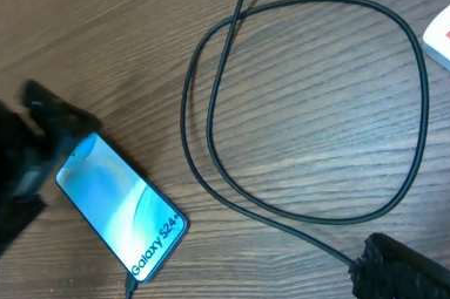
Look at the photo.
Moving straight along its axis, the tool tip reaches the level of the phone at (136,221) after 215 millimetres.
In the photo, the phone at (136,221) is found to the left of the gripper.
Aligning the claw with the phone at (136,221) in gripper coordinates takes 41 millimetres left and 174 millimetres down.
